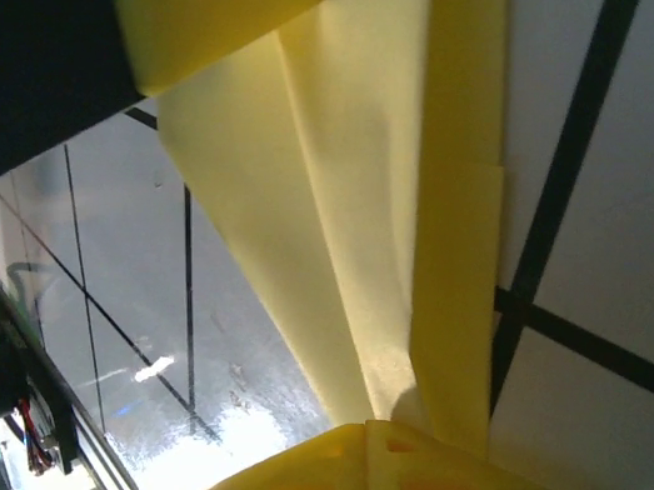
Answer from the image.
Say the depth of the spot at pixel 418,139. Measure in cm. Estimated at 8 cm.
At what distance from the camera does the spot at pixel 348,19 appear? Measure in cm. 8 cm, roughly.
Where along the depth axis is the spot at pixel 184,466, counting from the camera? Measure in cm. Roughly 20 cm from the viewpoint.
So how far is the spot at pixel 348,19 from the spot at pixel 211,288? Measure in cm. I'd say 9 cm.
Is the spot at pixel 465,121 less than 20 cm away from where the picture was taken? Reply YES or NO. YES
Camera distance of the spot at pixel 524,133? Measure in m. Close to 0.07 m.
